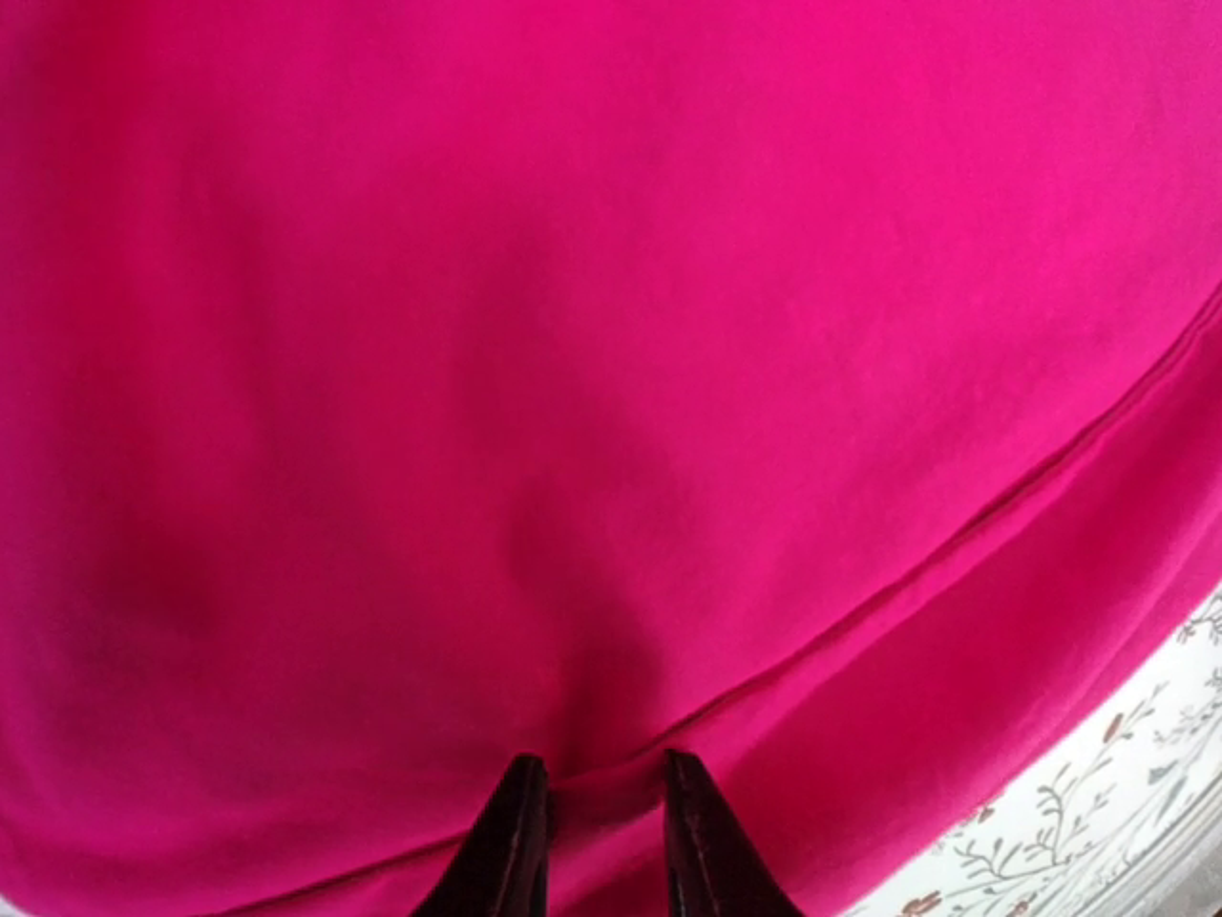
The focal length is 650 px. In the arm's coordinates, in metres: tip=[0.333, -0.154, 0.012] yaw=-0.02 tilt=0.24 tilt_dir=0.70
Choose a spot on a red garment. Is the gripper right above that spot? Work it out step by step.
Red garment: at (600, 383)
Where the gripper would land: (597, 741)
Error right in the image ≈ 0.001 m
Error up in the image ≈ 0.061 m
Image right, in the arm's axes = (cos(yaw), sin(yaw)) = (cos(-0.02), sin(-0.02)) = (1.000, -0.020)
Image up, in the arm's axes = (-sin(yaw), cos(yaw)) = (0.020, 1.000)
Move = error right · image right + error up · image up = 0.001 · (1.000, -0.020) + 0.061 · (0.020, 1.000) = (0.002, 0.061) m
Target = tip + move = (0.333, -0.154) + (0.002, 0.061) = (0.335, -0.093) m
Length of the move = √(0.002² + 0.061²) = 0.061 m
Lined up (within 0.02 m)? 0.061 ≥ 0.02, so no
